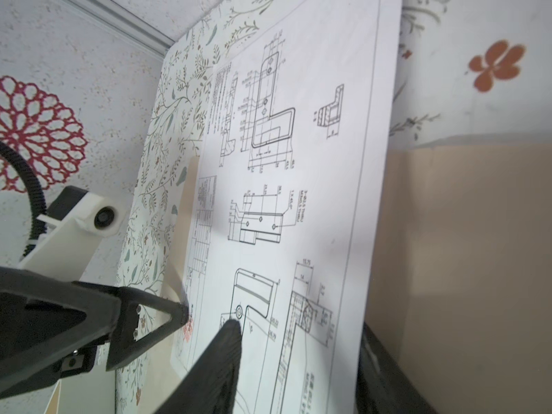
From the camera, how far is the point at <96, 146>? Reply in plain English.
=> Looking through the camera, the point at <96, 146> is about 19 in away.
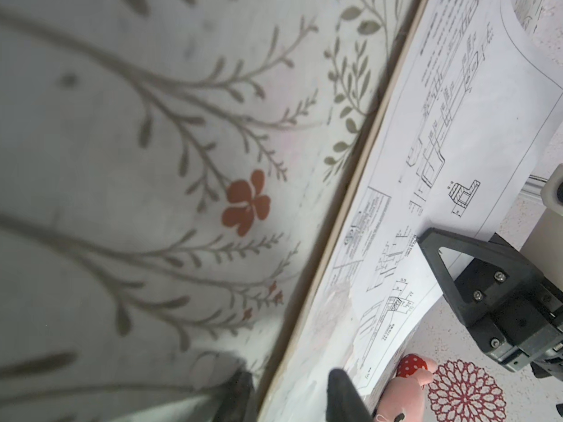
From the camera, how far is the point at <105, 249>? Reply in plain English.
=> Looking through the camera, the point at <105, 249> is about 2 in away.
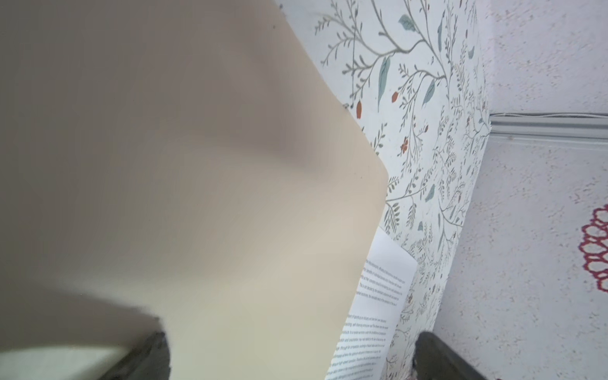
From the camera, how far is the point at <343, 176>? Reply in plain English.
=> Looking through the camera, the point at <343, 176> is about 6 in away.
